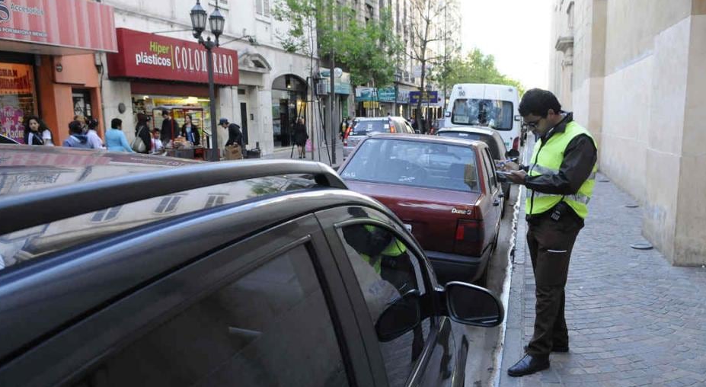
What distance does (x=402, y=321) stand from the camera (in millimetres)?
2044

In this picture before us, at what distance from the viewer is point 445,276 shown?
5.55 metres

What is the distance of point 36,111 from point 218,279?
1543 cm

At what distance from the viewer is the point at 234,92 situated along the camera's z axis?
73.2 ft

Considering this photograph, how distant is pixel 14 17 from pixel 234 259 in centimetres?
1298

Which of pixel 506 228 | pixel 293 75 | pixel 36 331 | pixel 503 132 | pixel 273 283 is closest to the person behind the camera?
pixel 36 331

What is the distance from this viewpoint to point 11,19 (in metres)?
11.5

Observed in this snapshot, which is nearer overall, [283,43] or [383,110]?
[283,43]

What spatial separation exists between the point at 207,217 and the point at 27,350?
1.45 feet

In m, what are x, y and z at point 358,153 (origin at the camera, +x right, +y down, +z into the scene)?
(0.07, -0.49, 6.72)

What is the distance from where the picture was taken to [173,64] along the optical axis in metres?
17.7

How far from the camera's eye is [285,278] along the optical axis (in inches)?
52.3

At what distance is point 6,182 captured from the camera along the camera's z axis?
3.94 feet

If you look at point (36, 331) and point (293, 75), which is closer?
point (36, 331)

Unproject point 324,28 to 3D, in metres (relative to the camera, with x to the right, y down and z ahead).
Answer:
(-1.23, -7.04, 23.57)

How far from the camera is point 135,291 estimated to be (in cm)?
91

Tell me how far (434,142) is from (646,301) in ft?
9.60

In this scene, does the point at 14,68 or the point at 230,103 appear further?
the point at 230,103

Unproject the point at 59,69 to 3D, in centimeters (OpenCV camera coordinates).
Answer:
(-737, -311, 1409)

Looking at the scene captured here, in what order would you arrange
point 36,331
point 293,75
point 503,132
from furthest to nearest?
point 293,75 > point 503,132 > point 36,331

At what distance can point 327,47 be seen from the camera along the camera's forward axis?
25.1 m

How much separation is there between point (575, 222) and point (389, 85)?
38.2 m

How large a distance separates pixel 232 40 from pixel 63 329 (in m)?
22.1
